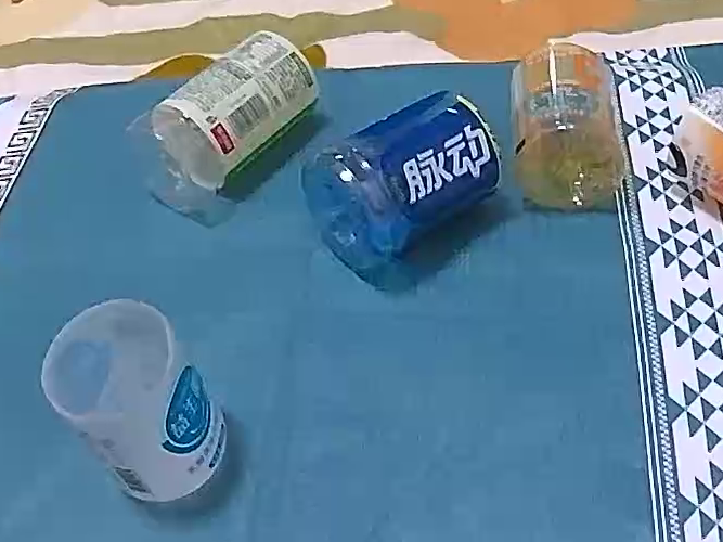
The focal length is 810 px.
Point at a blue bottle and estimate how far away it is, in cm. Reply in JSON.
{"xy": [412, 170], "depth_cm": 37.6}
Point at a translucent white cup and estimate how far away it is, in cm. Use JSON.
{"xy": [117, 376], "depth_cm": 32.0}
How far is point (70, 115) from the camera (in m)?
0.510
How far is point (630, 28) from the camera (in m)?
0.839
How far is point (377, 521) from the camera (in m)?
0.336
